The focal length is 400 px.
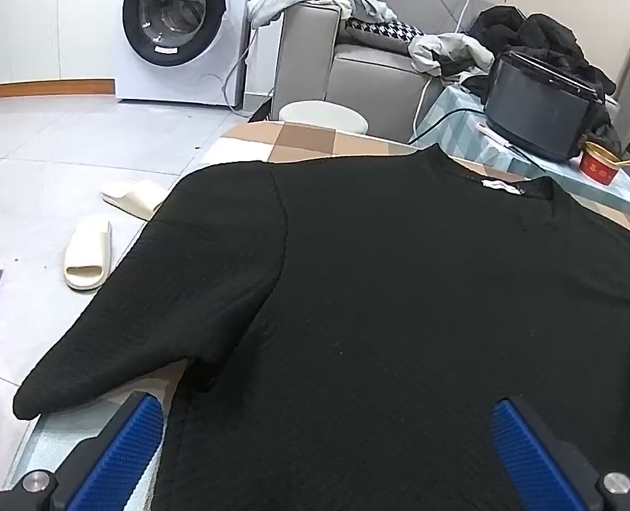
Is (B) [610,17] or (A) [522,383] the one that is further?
(B) [610,17]

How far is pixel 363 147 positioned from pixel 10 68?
8.313ft

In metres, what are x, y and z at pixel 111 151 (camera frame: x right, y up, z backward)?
(-0.791, 0.413, -1.398)

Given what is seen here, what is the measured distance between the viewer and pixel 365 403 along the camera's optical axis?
21.0cm

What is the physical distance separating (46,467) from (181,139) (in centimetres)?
154.1

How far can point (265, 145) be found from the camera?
445 millimetres

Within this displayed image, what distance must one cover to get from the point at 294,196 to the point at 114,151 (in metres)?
1.348

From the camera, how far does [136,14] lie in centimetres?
149.1

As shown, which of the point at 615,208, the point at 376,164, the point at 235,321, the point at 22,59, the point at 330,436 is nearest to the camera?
the point at 330,436

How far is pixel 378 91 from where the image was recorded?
1452 millimetres

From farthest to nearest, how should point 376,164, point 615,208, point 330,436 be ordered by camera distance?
1. point 615,208
2. point 376,164
3. point 330,436

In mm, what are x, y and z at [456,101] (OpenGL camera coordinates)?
(449, 500, -1180)

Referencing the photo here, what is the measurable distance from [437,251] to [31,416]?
0.320m

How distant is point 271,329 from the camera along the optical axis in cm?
23.7

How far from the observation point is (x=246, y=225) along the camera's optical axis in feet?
1.032

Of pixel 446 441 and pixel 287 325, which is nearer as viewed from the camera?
pixel 446 441

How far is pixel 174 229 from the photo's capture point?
30.0 centimetres

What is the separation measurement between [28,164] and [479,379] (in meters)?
1.683

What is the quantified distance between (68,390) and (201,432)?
3.17 inches

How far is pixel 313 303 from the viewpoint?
0.259 meters

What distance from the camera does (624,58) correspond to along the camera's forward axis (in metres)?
1.987

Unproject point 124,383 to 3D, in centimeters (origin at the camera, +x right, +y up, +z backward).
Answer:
(-10.6, -6.9, -19.9)
